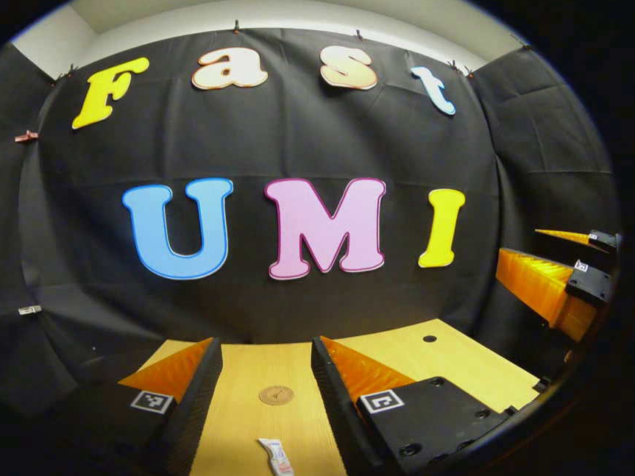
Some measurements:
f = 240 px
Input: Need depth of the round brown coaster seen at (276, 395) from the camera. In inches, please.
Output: 19.2 inches.
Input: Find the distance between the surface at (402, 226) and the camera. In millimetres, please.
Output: 723 millimetres.
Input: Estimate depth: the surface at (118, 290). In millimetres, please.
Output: 529 millimetres.
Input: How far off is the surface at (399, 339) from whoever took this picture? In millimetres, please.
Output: 796 millimetres.
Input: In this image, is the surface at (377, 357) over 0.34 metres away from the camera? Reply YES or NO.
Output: YES.
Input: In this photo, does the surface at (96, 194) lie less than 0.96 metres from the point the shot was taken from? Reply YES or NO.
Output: YES.
